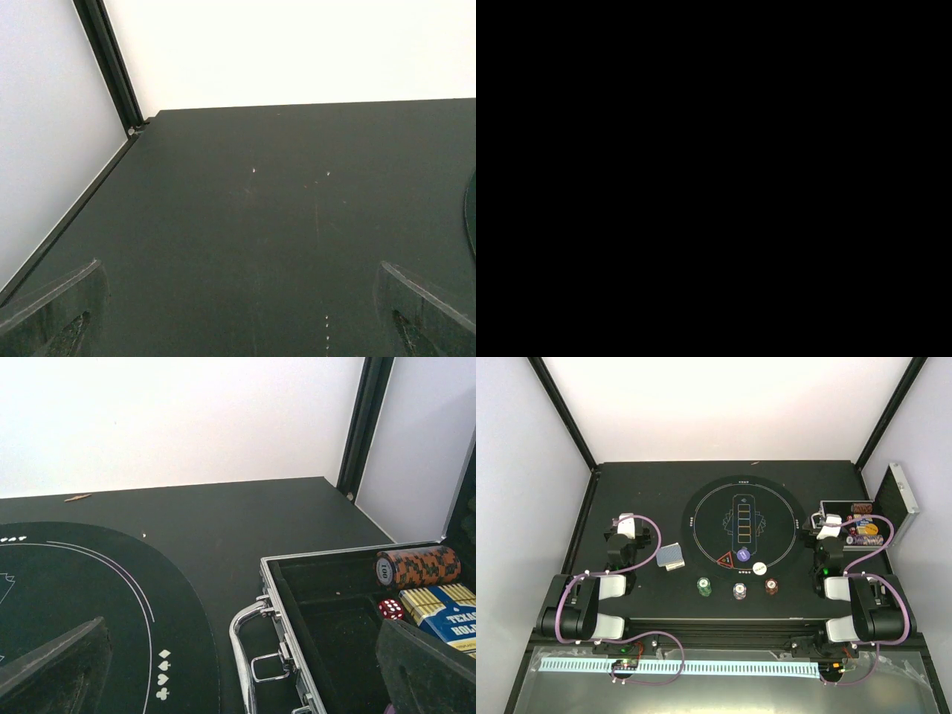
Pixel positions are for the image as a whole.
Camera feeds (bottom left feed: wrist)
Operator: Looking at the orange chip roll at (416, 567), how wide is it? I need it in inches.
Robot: about 1.6 in
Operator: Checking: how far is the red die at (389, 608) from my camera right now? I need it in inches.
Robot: about 10.2 in
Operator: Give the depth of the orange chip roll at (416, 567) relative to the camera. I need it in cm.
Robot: about 27.8 cm
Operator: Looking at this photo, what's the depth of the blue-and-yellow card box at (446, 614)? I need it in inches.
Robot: about 9.7 in
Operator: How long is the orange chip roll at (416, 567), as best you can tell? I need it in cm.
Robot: about 8.0 cm
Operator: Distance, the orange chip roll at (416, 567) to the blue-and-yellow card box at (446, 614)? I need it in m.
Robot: about 0.049 m
